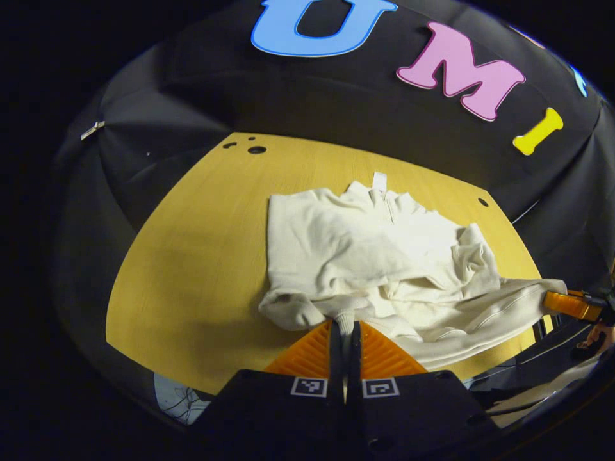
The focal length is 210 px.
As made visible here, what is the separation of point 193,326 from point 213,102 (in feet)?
2.023

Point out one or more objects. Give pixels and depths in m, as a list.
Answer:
- cream zip-neck garment [373, 250]: 0.306 m
- yellow wooden table [193, 256]: 0.310 m

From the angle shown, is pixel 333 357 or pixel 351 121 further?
pixel 351 121

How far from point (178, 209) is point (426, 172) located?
748mm

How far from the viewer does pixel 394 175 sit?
0.550m

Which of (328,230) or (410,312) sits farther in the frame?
(328,230)

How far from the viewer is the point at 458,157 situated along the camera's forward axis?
0.497 metres

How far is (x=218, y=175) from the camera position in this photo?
0.464 meters

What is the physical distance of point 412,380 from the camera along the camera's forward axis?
0.175 feet

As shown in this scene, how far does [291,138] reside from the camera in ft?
2.038

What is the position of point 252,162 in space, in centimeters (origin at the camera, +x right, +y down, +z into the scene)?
(-15.2, -20.1, 50.8)

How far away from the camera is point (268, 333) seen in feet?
0.797

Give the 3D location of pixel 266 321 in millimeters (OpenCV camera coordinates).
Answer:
(-62, 140, 254)

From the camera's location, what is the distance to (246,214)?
386 millimetres

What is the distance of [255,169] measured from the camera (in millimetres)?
490

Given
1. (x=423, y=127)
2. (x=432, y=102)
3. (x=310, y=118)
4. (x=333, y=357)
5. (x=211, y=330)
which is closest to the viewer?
(x=333, y=357)

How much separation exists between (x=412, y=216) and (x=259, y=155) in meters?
0.440

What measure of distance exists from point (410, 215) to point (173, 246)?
1.639 feet
